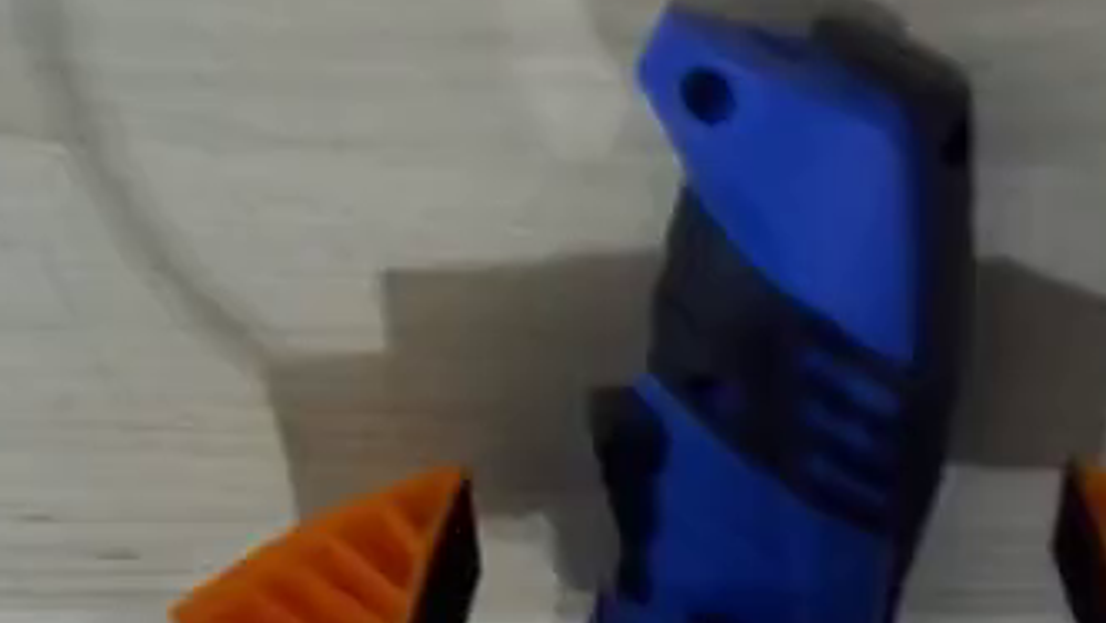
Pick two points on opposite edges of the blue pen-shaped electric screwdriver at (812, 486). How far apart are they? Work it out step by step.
True span ≈ 5.0 cm
Endpoints: (599, 459), (929, 502)
Span in the image = √((929 − 599)² + (502 − 459)²) = 333 px
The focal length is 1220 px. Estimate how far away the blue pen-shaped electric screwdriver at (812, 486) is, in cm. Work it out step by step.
Depth = focal length × true span ÷ span in the image = 1220 × 5.0 ÷ 333 = 18.3 cm
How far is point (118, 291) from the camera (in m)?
0.192
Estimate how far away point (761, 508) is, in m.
0.176
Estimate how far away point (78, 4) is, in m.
0.169
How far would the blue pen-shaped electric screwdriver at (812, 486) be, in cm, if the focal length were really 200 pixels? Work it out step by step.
Depth = focal length × true span ÷ span in the image = 200 × 5.0 ÷ 333 = 3.0 cm
